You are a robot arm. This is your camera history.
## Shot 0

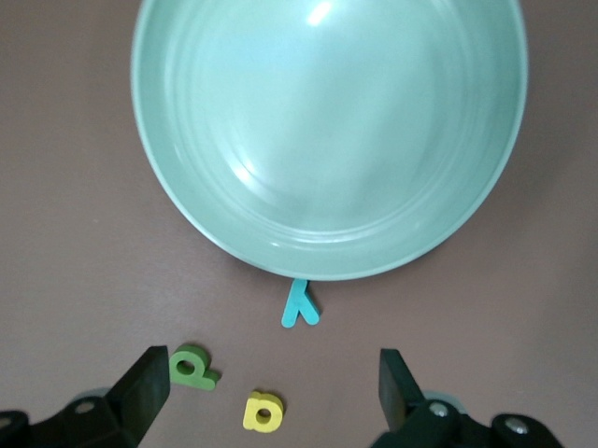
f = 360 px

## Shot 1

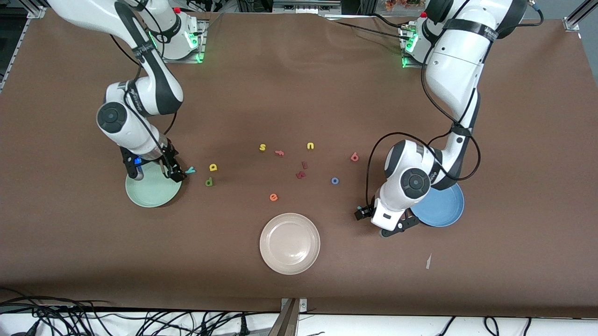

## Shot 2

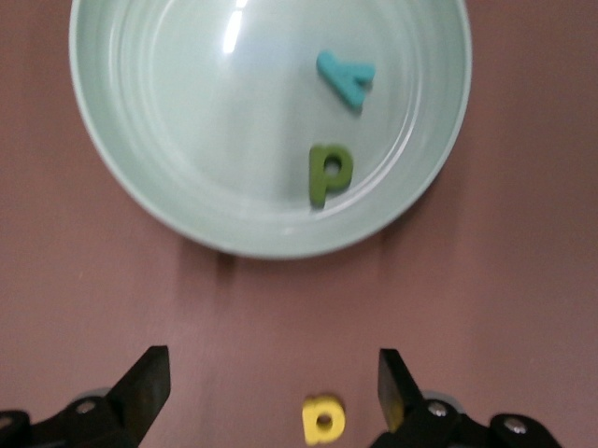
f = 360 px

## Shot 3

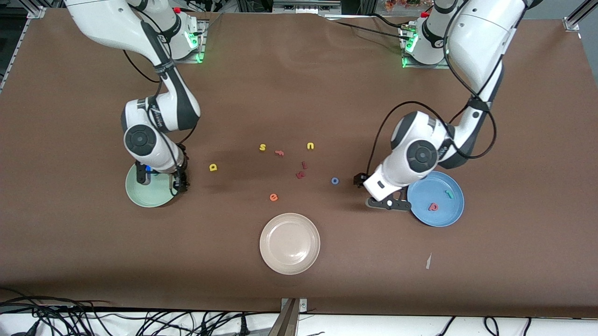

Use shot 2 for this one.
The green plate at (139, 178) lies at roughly 18.0 centimeters from the camera.
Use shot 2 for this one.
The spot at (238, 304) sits 21.1 centimeters from the camera.
